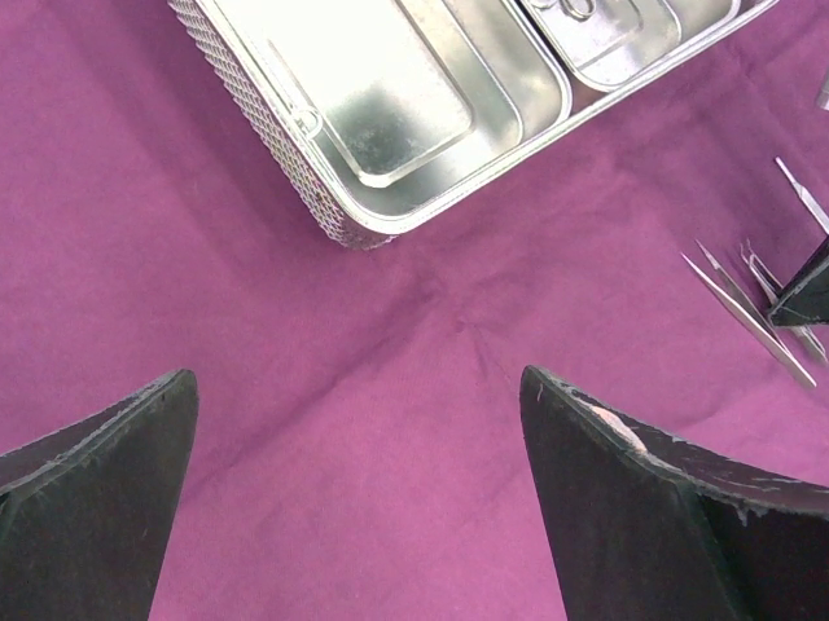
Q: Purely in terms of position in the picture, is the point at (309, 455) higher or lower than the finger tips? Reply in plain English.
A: In the picture, the point at (309, 455) appears lower than the finger tips.
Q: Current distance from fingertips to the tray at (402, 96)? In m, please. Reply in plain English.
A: The Euclidean distance from the gripper fingertips to the tray at (402, 96) is 0.254 m.
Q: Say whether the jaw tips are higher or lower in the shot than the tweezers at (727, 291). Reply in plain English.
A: In the shot, the jaw tips appear lower than the tweezers at (727, 291).
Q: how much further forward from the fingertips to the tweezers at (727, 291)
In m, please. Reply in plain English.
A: Measured along the approach axis, the fingertips are short of the tweezers at (727, 291) by 0.175 m.
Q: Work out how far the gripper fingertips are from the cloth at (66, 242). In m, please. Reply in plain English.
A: The Euclidean distance from the gripper fingertips to the cloth is 0.222 m.
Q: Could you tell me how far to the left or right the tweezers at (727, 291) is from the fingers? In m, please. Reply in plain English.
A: The left-right offset of the tweezers at (727, 291) with respect to the end effector is 0.256 m to the right.
